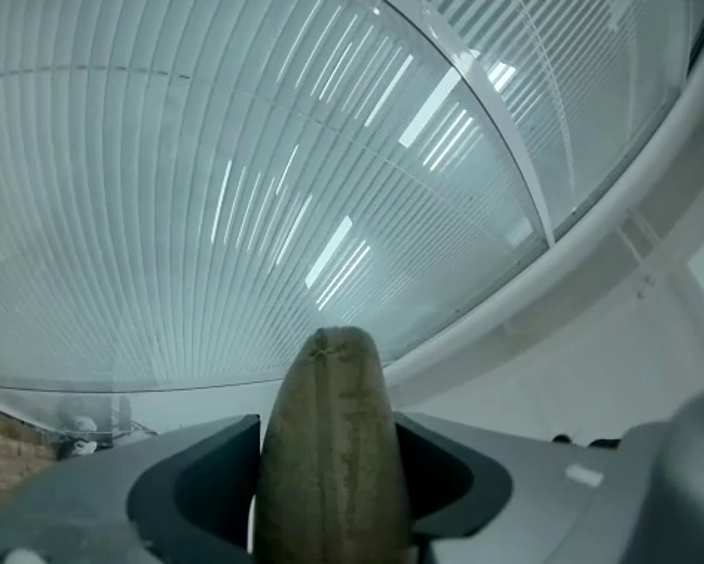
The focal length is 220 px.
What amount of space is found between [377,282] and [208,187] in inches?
17.08

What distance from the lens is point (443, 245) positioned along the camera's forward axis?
559 millimetres

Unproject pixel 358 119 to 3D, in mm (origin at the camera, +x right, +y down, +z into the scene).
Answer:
(14, -201, 250)

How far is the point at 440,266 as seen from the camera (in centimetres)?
63.9

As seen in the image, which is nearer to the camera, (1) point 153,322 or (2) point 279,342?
(1) point 153,322

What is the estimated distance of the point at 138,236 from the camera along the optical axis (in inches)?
8.83

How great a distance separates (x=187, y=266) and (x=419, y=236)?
1.493 ft

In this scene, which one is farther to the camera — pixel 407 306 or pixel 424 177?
pixel 407 306

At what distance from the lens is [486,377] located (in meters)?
1.807

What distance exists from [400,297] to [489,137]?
18.88 inches

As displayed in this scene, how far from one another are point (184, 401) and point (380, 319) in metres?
0.916

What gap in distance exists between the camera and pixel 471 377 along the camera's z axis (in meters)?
1.912

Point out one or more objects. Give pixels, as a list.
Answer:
- case (336, 481)

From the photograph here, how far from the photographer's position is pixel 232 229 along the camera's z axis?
0.961ft

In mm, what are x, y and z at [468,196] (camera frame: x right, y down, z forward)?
(245, -179, 444)

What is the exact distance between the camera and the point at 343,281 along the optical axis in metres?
0.511

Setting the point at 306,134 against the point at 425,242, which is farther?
the point at 425,242

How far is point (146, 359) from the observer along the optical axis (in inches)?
16.73
